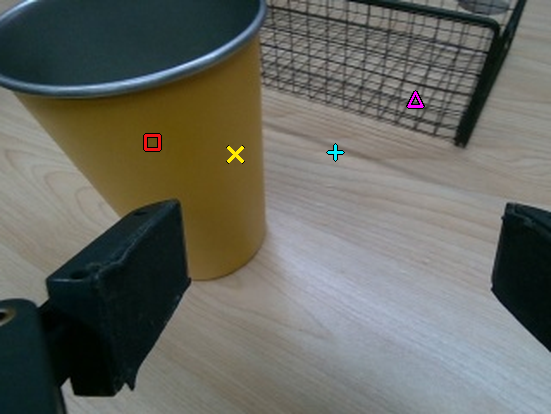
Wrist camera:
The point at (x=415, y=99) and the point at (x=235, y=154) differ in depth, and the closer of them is the point at (x=235, y=154).
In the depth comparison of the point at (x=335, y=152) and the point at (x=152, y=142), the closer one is the point at (x=152, y=142).
